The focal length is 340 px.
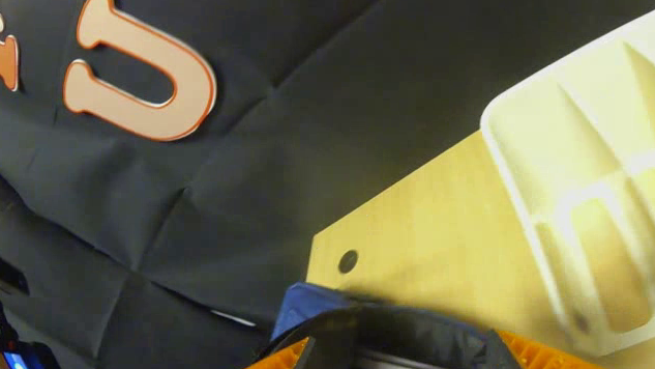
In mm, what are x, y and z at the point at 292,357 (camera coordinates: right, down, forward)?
(-18, 80, 120)

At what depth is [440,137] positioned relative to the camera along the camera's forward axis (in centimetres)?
54.1

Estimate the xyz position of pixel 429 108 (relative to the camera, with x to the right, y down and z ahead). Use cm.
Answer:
(15.8, -13.8, 49.2)

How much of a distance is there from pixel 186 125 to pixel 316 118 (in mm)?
221

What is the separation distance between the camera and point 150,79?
0.430m

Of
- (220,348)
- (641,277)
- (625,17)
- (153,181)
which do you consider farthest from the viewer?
(220,348)

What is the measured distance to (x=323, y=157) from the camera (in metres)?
0.568

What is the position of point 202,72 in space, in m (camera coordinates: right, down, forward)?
(-0.184, -0.180, 0.425)

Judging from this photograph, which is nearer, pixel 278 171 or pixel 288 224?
pixel 278 171

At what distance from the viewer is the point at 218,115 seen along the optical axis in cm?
49.7

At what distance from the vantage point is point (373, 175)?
2.000 ft

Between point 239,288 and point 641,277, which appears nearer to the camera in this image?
point 641,277

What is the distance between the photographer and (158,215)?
2.143 feet

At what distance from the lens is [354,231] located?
2.128ft

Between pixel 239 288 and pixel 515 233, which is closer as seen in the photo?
pixel 515 233

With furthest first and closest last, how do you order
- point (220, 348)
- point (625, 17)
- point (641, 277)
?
1. point (220, 348)
2. point (625, 17)
3. point (641, 277)

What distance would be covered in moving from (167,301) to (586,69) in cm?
86.7

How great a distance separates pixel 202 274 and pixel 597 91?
0.811 meters

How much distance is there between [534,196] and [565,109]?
0.109 m

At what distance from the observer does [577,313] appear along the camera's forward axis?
0.759 feet

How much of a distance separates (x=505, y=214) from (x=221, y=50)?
17.80 inches

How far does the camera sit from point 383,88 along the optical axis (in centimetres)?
46.1

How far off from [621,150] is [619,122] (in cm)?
4.3
